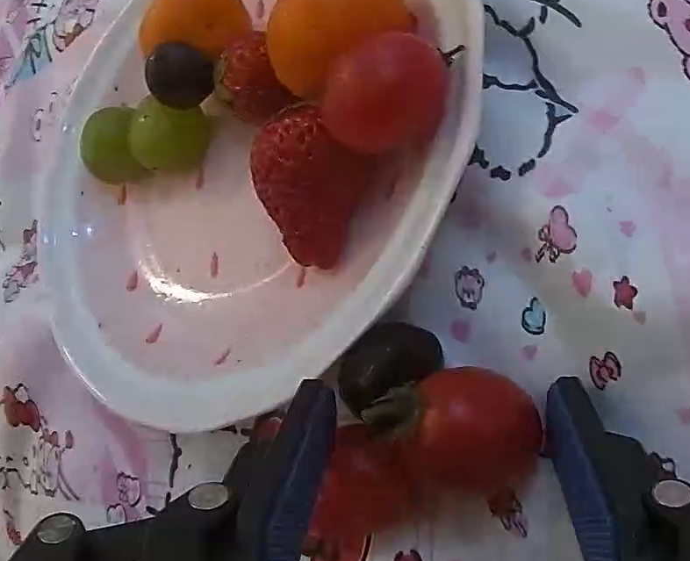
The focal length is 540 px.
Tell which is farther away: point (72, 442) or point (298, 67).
point (72, 442)
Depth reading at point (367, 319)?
4.8 inches
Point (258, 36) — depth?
6.4 inches
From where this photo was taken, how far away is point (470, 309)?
5.1 inches
